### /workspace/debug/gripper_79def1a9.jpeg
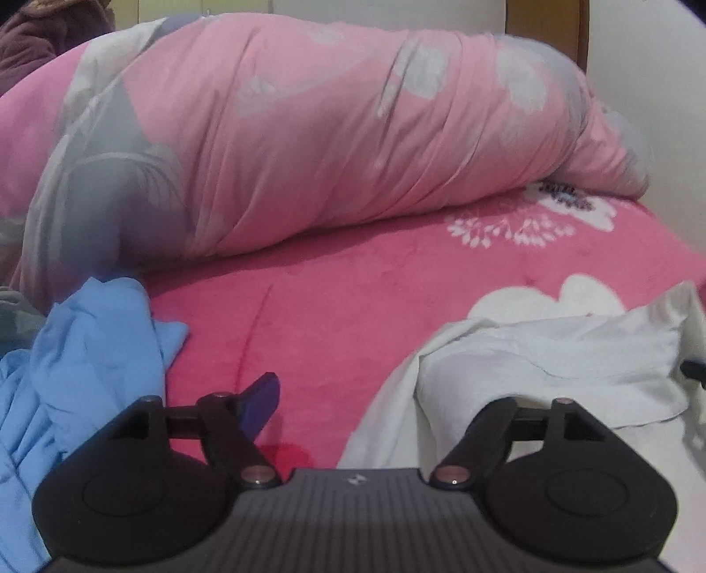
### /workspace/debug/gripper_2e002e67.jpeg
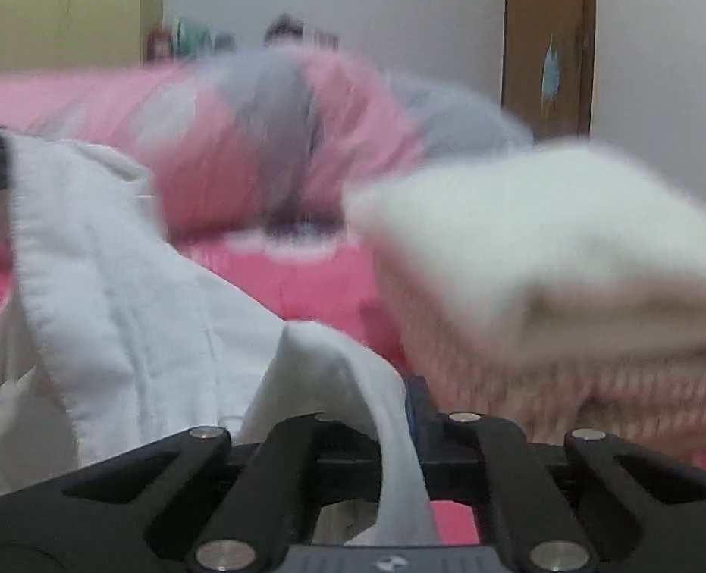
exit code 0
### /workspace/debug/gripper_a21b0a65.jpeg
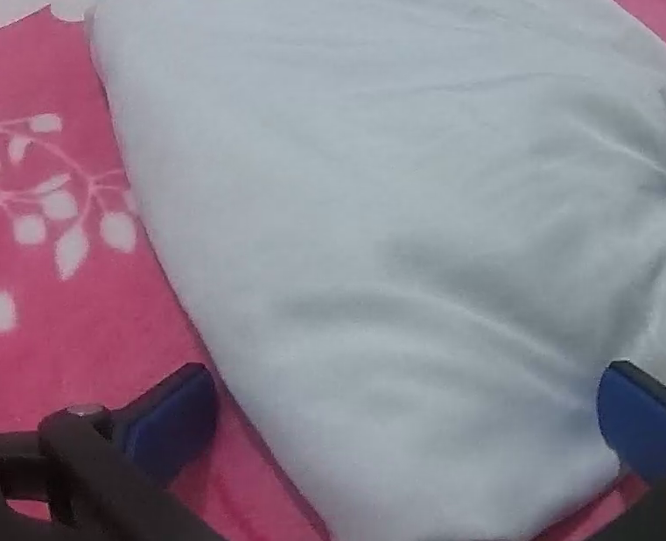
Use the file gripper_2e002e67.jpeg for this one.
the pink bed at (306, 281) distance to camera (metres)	0.651
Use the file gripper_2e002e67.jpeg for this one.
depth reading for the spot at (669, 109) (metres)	1.336
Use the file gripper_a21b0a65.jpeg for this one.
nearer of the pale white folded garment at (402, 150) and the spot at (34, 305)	pale white folded garment at (402, 150)
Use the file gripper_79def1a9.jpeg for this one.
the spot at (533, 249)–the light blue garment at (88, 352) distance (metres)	0.414
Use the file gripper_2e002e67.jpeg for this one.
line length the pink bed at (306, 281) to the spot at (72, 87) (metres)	0.462
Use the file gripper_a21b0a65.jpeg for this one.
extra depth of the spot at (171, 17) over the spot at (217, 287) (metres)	0.071
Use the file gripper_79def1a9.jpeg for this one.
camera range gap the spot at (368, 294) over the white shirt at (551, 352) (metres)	0.094
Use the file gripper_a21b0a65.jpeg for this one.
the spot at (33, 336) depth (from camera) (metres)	0.173
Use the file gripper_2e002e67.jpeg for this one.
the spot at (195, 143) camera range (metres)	0.702
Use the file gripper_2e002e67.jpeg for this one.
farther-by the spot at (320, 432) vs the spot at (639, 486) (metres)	0.029
